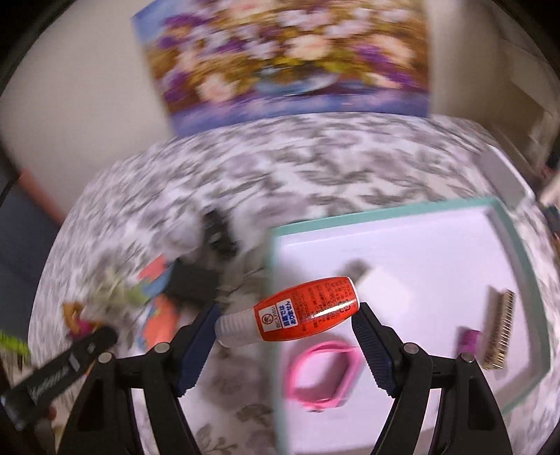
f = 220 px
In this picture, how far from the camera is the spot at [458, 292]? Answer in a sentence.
The spot at [458, 292] has a depth from the camera of 6.2in.
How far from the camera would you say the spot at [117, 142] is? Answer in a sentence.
Seen from the camera, the spot at [117, 142] lies at a depth of 19.2in.
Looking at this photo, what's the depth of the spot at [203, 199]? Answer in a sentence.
From the look of it, the spot at [203, 199] is 11.7in from the camera.
